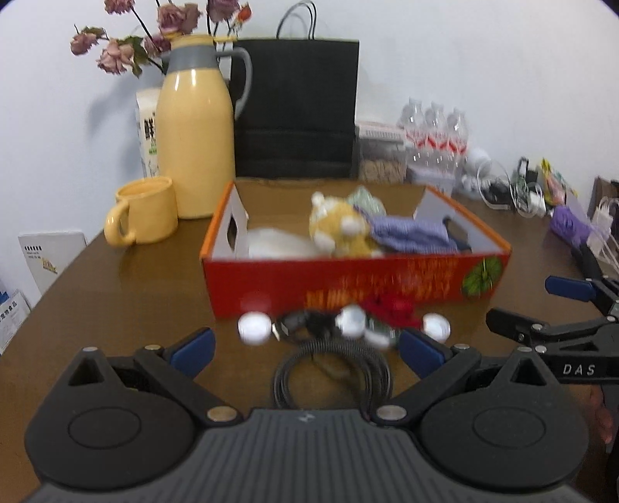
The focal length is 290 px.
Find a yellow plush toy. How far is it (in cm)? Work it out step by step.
Location: (338, 229)
Opposite edges: (309, 223), (369, 226)
Apparent size = √((369 - 309)² + (226 - 223)²) = 60 px
True size ≈ 6.1 cm
Depth = focal length · true size / apparent size = 290 · 6.1 / 60 = 29.5 cm
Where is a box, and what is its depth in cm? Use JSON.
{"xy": [241, 285], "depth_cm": 24.3}
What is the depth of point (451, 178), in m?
0.577
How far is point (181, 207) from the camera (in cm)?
44.5
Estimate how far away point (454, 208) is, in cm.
38.4
